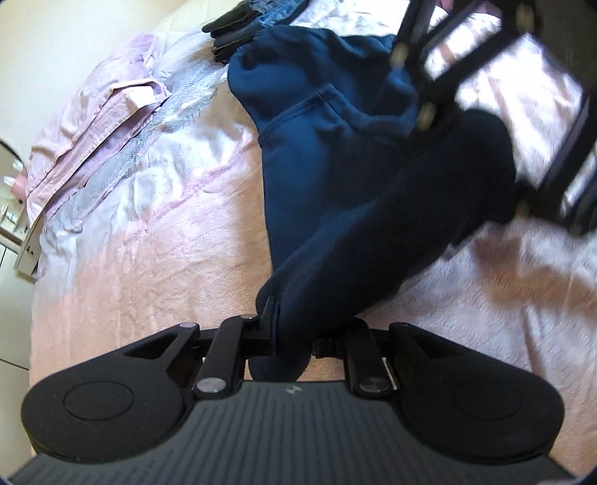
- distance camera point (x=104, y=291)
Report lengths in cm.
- 39.1 cm
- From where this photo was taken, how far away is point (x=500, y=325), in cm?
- 13.9 cm
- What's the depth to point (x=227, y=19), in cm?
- 52.7 cm
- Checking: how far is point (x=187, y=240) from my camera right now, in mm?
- 327 mm
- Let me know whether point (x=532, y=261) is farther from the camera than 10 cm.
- Yep
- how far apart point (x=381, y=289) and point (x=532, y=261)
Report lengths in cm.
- 14.0 cm
